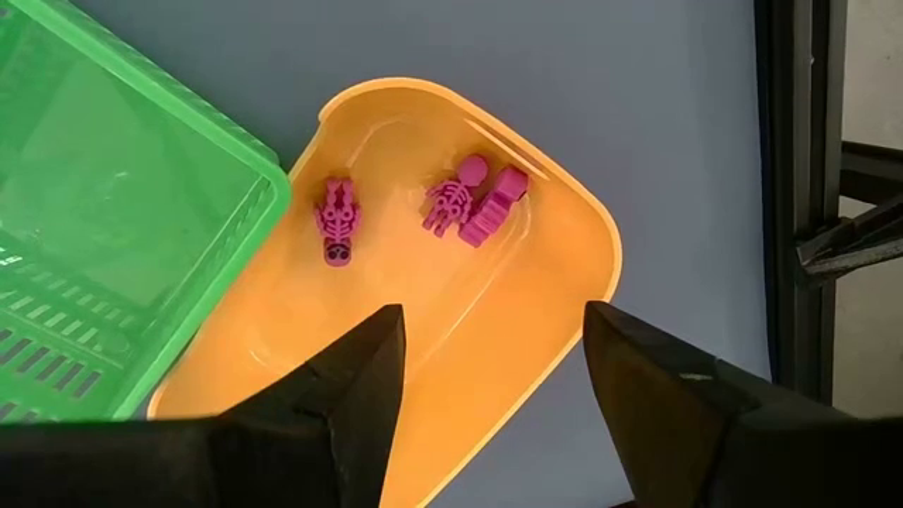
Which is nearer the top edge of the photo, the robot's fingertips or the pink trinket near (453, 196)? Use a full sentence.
The pink trinket near (453, 196) is closer to the top edge than the robot's fingertips.
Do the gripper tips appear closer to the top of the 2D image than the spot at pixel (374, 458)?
Yes.
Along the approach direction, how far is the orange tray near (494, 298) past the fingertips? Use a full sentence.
To be level with the orange tray near (494, 298), the gripper must still advance 0.082 metres.
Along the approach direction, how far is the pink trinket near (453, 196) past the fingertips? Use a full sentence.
To be level with the pink trinket near (453, 196), the gripper must still advance 0.077 metres.
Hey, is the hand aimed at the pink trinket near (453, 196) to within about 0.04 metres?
yes
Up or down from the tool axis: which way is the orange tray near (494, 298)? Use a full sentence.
To aim directly at the orange tray near (494, 298), the end effector must shift, in its own frame, down.
